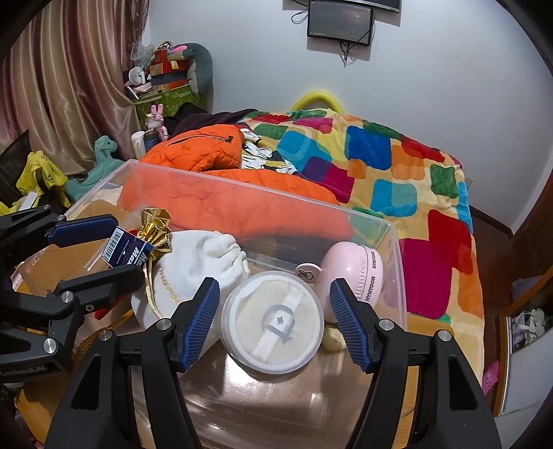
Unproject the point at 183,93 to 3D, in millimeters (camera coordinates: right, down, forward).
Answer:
(-663, -1009, 1253)

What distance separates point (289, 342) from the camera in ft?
0.371

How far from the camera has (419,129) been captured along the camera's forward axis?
1102 mm

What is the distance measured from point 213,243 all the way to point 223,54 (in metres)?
1.744

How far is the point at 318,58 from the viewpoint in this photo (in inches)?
41.34

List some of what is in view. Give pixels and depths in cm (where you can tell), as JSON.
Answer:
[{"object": "pink round case", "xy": [353, 273], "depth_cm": 12.6}, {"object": "round white puff case", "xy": [273, 326], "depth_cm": 11.5}, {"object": "white drawstring bag", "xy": [194, 273], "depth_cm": 12.5}, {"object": "clear plastic bin", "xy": [397, 263]}]

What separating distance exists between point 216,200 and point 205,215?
2.4 centimetres

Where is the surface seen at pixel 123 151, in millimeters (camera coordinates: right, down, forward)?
(-1267, -670, 1412)

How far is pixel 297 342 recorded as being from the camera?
0.114 meters

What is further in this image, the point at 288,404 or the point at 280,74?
the point at 280,74

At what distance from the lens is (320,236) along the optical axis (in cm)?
16.6

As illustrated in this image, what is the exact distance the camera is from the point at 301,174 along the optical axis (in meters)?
0.549

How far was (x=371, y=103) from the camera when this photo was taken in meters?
1.140

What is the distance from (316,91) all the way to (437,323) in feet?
4.968

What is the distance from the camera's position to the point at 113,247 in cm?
11.7

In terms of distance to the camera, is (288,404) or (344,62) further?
(344,62)

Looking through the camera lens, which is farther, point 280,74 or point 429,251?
point 280,74

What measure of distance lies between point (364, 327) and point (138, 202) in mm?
240
